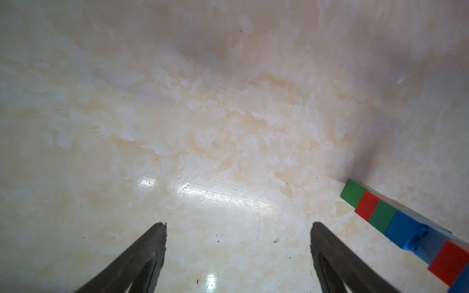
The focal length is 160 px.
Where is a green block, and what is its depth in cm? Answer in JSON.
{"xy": [354, 188], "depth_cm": 24.2}
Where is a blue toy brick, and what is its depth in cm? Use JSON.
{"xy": [427, 245], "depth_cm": 16.1}
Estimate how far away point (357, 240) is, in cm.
29.4
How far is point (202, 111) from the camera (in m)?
0.187
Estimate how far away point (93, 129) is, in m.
0.167
